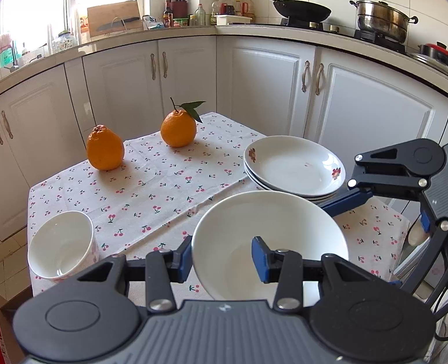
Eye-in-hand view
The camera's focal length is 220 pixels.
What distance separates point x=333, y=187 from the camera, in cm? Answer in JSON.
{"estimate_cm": 32.6}
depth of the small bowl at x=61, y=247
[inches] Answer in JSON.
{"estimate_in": 9.2}
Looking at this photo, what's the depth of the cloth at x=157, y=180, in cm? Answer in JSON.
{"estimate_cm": 38.1}
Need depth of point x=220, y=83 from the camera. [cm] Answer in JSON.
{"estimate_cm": 123.5}
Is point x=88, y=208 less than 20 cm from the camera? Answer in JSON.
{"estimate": false}
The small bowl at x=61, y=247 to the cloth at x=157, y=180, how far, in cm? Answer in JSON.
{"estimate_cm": 20.7}
